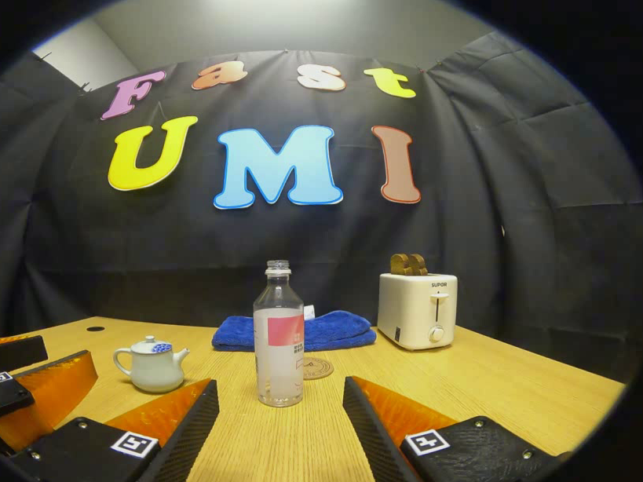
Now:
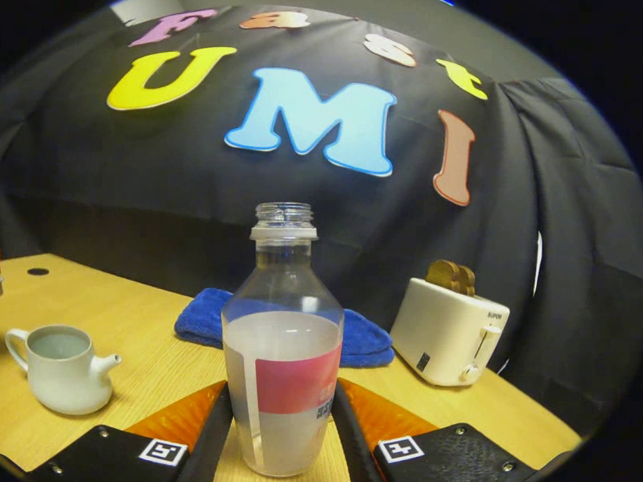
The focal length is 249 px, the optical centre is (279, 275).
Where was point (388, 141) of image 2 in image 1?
[334, 172]
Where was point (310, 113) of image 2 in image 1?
[270, 166]
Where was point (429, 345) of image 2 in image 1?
[397, 320]
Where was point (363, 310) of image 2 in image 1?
[347, 307]
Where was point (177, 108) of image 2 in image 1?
[170, 182]
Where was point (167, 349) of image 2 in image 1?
[210, 356]
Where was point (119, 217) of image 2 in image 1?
[151, 276]
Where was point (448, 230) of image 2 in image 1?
[408, 227]
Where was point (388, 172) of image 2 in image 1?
[340, 198]
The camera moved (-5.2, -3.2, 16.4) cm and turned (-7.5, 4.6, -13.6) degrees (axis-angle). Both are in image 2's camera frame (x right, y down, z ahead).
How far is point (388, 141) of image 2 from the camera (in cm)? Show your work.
Same point in image 1: (334, 172)
Lens distortion: too large to triangulate
Depth by eye: about 44.9 cm
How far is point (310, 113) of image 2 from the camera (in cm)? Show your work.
Same point in image 1: (270, 166)
Lens distortion: too large to triangulate
Depth by eye: about 42.7 cm
